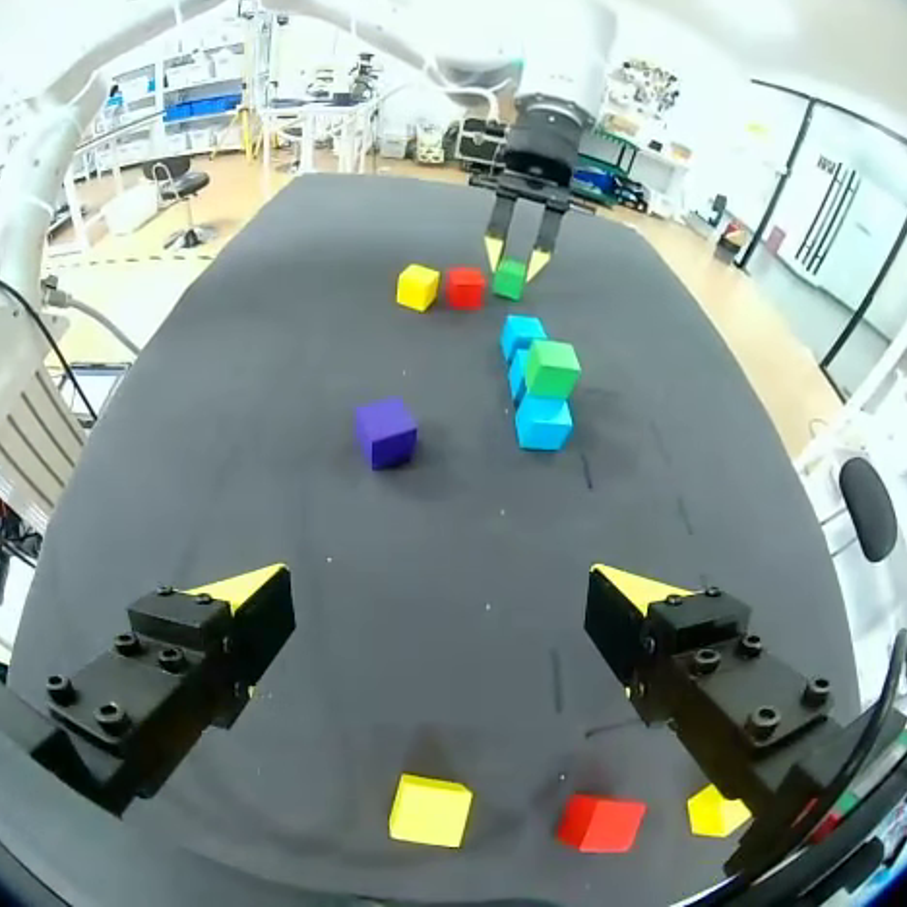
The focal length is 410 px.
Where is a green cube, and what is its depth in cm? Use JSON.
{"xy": [551, 375], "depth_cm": 27.0}
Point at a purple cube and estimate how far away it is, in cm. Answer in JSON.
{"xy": [384, 423], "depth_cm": 24.7}
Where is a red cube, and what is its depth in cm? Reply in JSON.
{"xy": [466, 281], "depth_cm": 37.5}
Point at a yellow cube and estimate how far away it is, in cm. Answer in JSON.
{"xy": [417, 281], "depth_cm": 36.0}
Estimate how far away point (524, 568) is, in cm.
23.4
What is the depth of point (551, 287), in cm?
45.9
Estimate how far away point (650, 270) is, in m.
0.579
